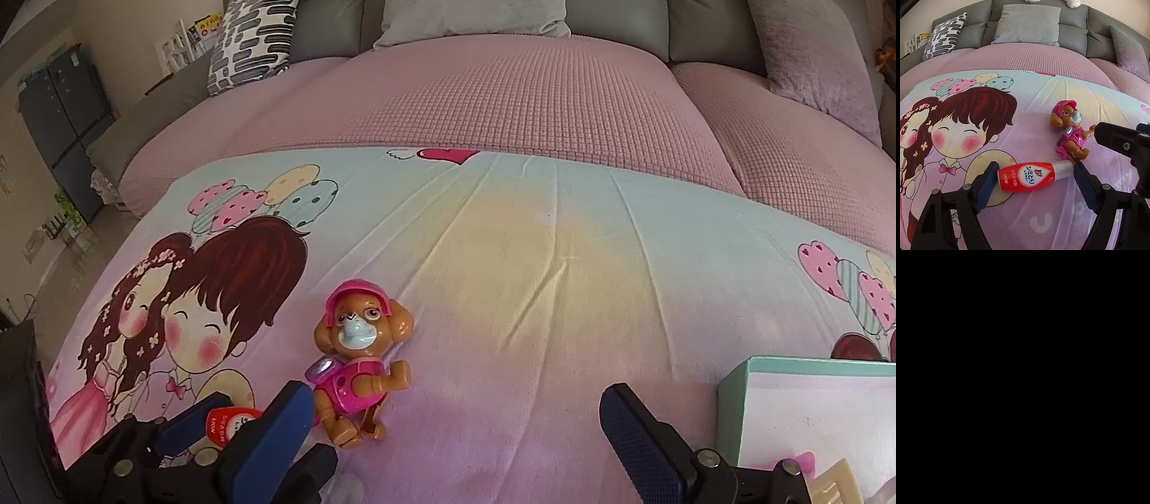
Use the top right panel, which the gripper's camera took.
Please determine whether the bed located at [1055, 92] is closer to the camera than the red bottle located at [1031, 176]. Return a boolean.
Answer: false
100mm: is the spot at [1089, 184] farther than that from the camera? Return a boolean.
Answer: false
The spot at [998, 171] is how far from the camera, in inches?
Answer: approximately 4.0in
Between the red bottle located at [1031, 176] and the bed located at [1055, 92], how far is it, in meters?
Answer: approximately 0.164m
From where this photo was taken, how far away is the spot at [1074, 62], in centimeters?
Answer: approximately 38.2cm
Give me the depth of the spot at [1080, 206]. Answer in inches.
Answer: approximately 3.5in
